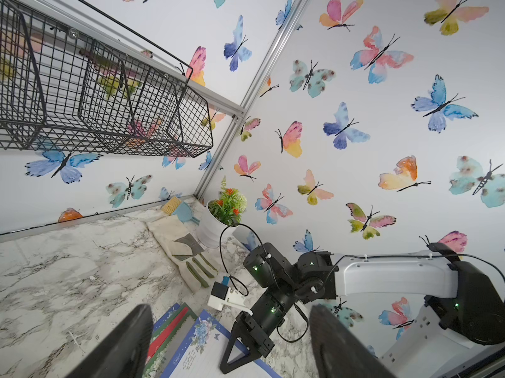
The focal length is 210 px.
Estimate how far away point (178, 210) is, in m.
0.78
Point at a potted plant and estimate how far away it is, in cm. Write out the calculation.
Location: (223, 211)
Edge pixels: (204, 244), (237, 189)
Size in the image = sqrt((237 - 204)**2 + (244 - 189)**2) = 64 px
True size ~ 20.7 cm
Depth = focal length * true size / size in the image = 210 * 20.7 / 64 = 67.9 cm
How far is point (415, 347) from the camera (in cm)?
36.7
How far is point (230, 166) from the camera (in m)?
0.92
